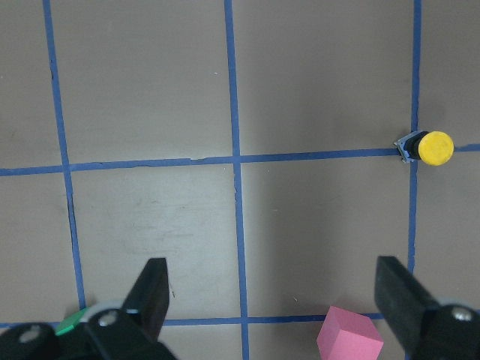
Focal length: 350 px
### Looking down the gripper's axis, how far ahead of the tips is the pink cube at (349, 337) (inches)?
Roughly 10.0 inches.

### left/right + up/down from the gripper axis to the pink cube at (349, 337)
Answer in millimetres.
Right by 116 millimetres and down by 221 millimetres.

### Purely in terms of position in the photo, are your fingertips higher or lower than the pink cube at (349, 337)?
Higher.

